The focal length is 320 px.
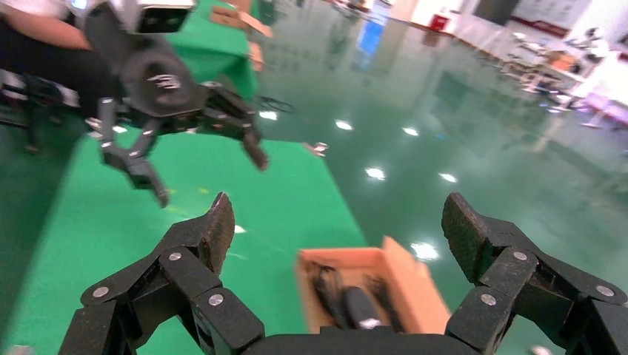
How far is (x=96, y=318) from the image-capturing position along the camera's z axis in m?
0.077

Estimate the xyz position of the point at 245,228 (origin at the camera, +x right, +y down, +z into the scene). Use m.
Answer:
(-0.143, 0.096, 0.656)

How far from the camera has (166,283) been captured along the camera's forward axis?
9.4 centimetres

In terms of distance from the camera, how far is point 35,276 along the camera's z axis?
46.7 centimetres

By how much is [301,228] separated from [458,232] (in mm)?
582

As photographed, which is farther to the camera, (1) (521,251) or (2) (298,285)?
(2) (298,285)

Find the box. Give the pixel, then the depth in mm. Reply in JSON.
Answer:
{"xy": [415, 288], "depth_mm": 647}

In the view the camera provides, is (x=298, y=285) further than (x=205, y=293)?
Yes

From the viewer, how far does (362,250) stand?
0.639 meters

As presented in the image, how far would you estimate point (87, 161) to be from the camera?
0.674m

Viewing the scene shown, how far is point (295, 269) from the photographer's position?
2.006 ft

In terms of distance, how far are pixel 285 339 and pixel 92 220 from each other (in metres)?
0.634

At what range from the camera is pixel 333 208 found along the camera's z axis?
2.587ft

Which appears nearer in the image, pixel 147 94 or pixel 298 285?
pixel 147 94

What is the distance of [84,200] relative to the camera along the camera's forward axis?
595 millimetres

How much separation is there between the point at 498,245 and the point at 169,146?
811 millimetres

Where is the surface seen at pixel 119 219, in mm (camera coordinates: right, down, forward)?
(-359, 70, 586)

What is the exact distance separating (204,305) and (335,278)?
0.559m
